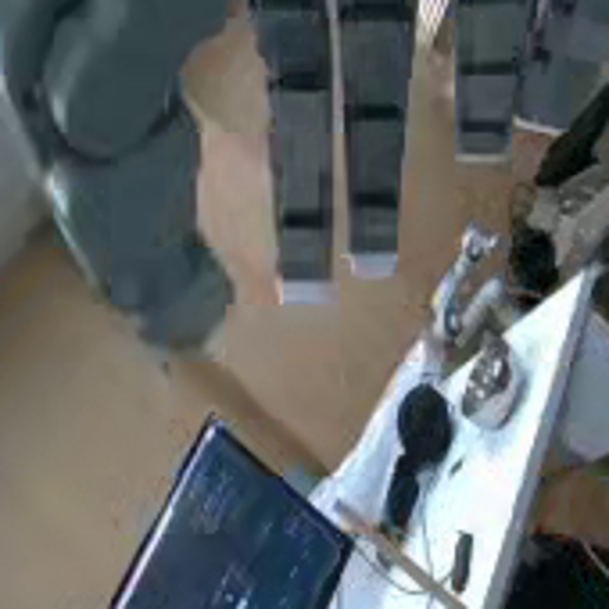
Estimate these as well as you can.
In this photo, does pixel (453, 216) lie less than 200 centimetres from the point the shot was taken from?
nope
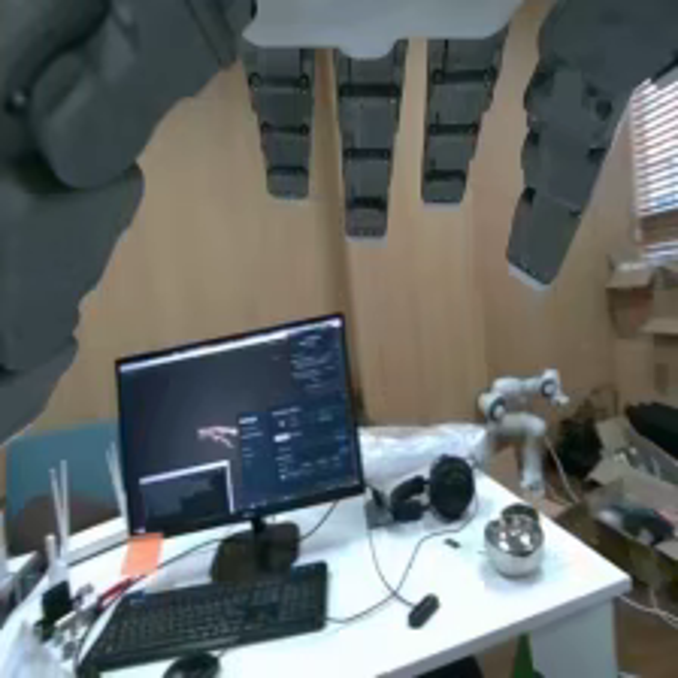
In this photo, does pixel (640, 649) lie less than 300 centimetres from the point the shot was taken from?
yep
